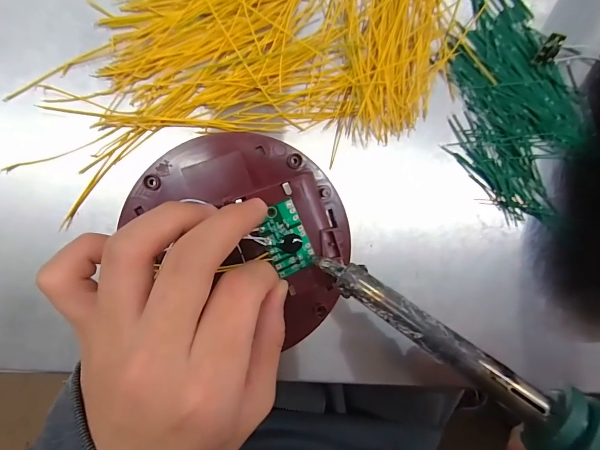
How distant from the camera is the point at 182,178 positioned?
181 mm

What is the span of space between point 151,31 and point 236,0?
4.5cm

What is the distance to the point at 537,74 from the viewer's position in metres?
0.213

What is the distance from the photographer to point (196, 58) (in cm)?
17.6

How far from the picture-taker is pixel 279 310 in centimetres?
16.1

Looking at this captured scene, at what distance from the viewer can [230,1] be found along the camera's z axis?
17.5 centimetres

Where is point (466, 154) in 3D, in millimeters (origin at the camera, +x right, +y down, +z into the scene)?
(99, -42, 214)

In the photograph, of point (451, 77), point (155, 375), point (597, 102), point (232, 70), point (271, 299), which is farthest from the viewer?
point (597, 102)

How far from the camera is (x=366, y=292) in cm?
14.7

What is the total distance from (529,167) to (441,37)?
0.306ft

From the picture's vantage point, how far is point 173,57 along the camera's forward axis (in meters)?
0.174

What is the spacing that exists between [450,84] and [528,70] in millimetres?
48

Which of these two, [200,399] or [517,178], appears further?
[517,178]

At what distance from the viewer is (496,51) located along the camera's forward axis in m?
0.207

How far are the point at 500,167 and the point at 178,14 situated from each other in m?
0.199

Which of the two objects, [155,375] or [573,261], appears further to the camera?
[573,261]

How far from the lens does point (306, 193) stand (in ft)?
0.586

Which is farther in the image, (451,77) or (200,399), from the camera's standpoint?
(451,77)

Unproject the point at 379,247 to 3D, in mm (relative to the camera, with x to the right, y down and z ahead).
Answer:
(47, 14, 211)

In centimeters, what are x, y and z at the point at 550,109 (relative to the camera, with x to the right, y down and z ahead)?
(14.9, -6.9, 21.6)

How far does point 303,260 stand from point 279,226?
22mm

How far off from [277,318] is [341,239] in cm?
6.3

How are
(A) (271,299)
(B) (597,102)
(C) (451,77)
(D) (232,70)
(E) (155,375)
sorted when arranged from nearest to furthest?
(E) (155,375) < (A) (271,299) < (D) (232,70) < (C) (451,77) < (B) (597,102)
